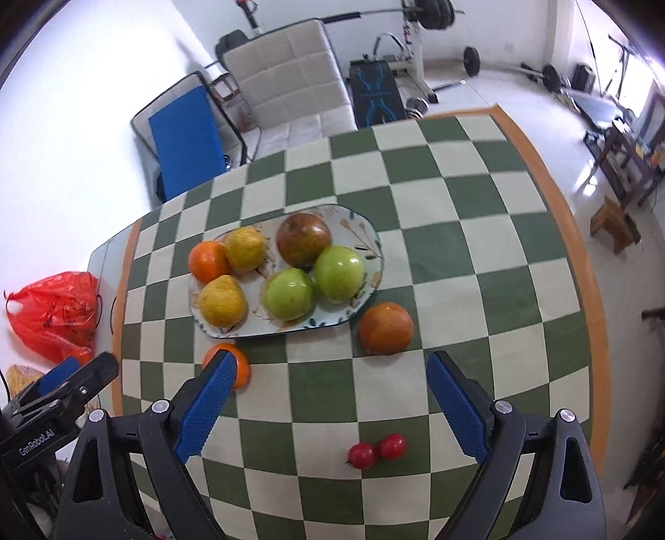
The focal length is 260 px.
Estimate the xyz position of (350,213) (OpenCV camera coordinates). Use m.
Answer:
(0.025, -0.085, 0.308)

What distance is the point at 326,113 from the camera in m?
0.87

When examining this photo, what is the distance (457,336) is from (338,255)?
6.33 inches

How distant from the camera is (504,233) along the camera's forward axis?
0.900 feet

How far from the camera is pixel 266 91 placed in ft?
2.55

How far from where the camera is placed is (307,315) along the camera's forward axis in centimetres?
29.6

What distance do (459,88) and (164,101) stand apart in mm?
1912

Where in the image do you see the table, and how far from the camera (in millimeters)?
(477, 266), 273 millimeters

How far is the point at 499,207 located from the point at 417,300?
182 mm

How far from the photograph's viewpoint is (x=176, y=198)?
473 millimetres

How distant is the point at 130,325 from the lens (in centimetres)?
40.4

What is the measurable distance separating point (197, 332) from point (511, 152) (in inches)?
22.91

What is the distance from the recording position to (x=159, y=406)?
0.07 meters

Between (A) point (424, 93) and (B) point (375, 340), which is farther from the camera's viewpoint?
(A) point (424, 93)

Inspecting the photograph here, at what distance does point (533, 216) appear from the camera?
0.879 ft

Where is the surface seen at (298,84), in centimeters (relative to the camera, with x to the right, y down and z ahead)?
(-12.4, -76.3, 76.5)

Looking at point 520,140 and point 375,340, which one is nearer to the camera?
point 375,340

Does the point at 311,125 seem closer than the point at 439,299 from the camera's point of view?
No
